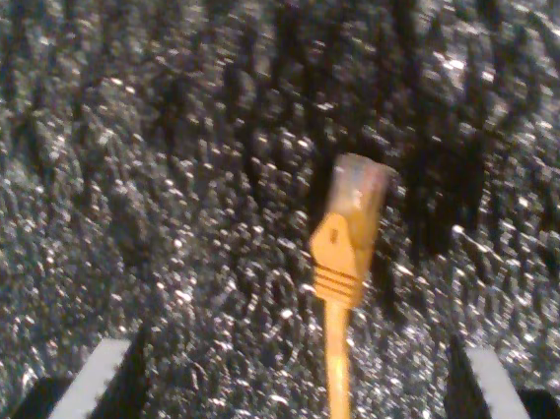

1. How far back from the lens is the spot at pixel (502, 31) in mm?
Roughly 131 mm.
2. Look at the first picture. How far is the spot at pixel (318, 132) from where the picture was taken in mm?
About 143 mm from the camera.
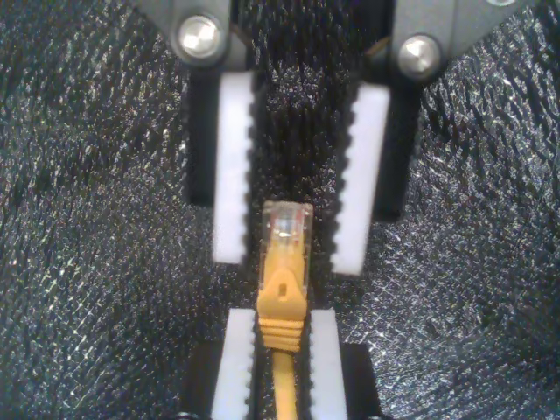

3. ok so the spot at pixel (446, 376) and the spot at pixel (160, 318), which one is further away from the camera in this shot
The spot at pixel (160, 318).
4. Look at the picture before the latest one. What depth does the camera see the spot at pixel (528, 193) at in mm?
Its depth is about 146 mm.
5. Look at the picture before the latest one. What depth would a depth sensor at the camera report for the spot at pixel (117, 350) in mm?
Maybe 107 mm.
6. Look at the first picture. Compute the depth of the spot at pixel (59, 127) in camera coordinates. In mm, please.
The depth is 147 mm.
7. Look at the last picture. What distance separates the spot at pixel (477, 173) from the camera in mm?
382 mm or so.
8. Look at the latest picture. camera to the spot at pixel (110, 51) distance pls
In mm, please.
Depth: 397 mm.
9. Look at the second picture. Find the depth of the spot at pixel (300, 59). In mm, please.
The camera is 389 mm from the spot at pixel (300, 59).
